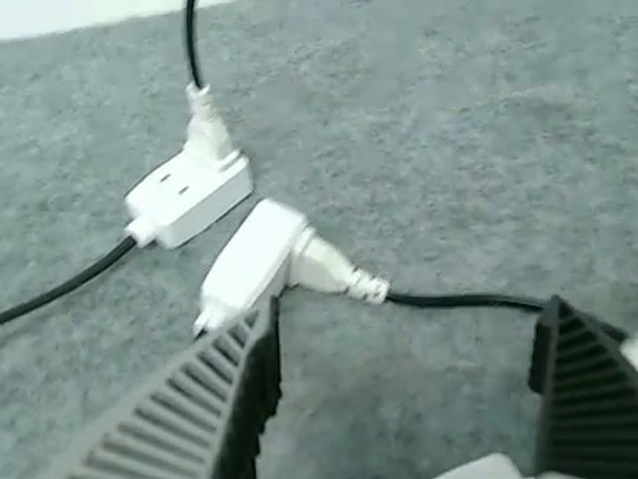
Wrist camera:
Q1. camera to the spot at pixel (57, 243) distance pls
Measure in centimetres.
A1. 28.8 cm.

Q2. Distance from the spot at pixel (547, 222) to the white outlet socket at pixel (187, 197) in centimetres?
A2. ~15.3 cm

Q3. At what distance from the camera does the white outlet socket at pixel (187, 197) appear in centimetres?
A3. 27.4 cm.

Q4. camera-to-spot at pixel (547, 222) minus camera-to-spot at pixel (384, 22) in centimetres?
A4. Roughly -12.6 cm.

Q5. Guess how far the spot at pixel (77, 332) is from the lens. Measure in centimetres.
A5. The spot at pixel (77, 332) sits about 25.4 cm away.

